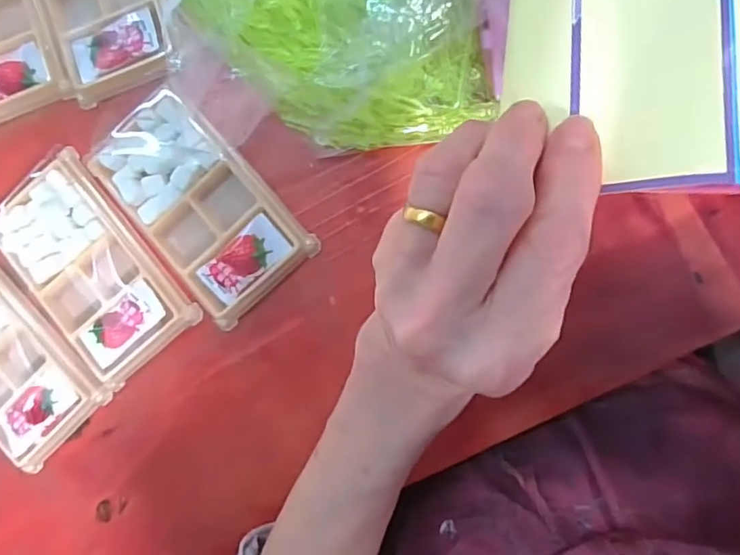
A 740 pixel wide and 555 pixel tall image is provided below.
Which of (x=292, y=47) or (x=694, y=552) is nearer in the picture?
(x=694, y=552)

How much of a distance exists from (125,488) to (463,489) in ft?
0.715

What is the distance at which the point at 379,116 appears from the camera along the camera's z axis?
0.284 metres

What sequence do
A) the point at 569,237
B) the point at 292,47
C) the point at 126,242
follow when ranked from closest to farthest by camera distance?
the point at 569,237 → the point at 292,47 → the point at 126,242

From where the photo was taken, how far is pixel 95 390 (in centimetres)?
34.2

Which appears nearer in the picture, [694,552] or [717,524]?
[694,552]

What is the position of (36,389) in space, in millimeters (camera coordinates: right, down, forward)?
(-213, 70, 344)

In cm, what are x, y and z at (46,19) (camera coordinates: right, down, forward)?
(-20.0, -16.0, 31.0)

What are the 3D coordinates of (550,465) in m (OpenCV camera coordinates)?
(0.108, 0.111, 0.339)

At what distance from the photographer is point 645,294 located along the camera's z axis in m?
0.301

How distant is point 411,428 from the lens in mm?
225

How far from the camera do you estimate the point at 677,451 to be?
34.5 centimetres

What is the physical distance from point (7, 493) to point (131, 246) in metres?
0.195

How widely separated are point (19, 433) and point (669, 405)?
418 mm

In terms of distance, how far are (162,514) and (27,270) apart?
178 millimetres

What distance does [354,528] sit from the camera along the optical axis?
250 millimetres

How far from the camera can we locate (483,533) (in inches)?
13.26

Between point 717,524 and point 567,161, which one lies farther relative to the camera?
point 717,524

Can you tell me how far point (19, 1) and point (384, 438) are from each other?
33.7cm

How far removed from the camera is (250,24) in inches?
11.44

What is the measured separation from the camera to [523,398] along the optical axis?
31.1cm

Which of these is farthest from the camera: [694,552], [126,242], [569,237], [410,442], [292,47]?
[126,242]
